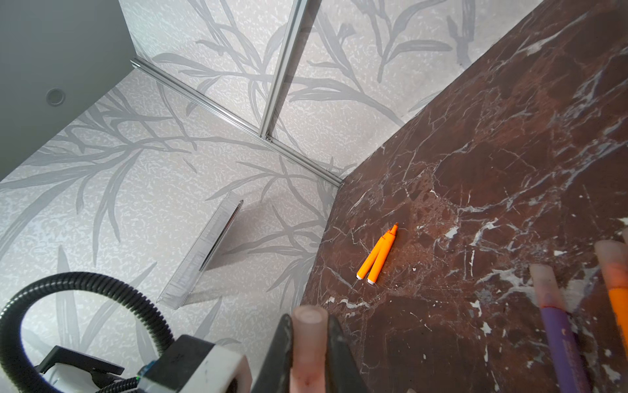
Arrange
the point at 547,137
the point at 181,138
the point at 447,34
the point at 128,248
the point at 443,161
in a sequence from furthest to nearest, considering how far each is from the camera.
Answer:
the point at 181,138 → the point at 128,248 → the point at 447,34 → the point at 443,161 → the point at 547,137

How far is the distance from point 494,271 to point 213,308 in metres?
0.73

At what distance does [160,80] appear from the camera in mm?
884

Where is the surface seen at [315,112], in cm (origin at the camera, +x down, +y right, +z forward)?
(-28.1, 3.3, 77.1)

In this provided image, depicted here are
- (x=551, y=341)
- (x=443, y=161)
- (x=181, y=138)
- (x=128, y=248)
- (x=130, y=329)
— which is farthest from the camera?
(x=181, y=138)

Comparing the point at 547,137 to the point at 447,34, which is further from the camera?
the point at 447,34

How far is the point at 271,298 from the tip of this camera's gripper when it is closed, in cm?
74.7

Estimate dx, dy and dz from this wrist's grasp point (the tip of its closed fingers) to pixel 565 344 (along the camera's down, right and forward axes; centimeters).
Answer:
(5.2, 19.7, 7.2)

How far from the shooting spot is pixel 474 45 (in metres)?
0.47

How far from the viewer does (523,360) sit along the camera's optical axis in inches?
7.57

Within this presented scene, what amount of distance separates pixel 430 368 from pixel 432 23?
59.1cm

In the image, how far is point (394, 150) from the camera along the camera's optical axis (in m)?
0.62

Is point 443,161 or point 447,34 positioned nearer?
point 443,161

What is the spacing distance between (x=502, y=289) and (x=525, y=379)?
73 millimetres

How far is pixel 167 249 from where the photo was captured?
717 mm

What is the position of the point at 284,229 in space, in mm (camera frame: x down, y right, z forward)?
(116, -87, 873)

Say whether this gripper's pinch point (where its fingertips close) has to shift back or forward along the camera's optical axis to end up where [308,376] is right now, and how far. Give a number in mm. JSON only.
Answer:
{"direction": "back", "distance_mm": 30}

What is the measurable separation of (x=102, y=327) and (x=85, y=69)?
74.5 centimetres

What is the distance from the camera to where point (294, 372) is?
6.6 cm

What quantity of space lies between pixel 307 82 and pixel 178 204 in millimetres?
581

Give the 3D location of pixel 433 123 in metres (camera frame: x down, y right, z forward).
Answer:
(-0.158, 0.288, 0.499)

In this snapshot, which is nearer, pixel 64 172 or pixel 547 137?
pixel 547 137

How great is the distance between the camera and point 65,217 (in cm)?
65.1

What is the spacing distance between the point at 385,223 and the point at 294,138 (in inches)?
21.97

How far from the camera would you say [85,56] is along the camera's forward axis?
2.287ft

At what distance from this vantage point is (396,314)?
0.34 m

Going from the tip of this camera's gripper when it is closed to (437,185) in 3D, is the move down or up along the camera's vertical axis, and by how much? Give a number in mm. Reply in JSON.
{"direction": "up", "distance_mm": 71}
